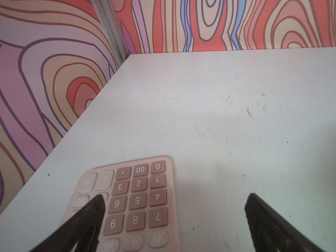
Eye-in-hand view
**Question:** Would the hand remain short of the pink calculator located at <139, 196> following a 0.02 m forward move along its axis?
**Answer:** Yep

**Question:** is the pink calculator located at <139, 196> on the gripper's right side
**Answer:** Nope

